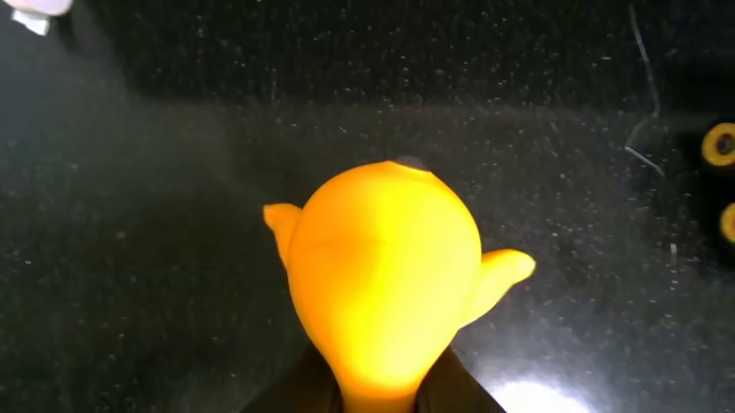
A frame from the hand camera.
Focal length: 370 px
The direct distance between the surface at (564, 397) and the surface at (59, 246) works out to 282 millimetres.
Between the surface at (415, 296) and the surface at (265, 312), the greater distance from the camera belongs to the surface at (265, 312).
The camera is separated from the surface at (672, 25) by 230 millimetres.
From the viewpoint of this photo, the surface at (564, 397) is 181 millimetres away.
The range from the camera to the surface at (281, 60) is 235 millimetres.
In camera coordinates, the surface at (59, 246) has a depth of 210 millimetres.
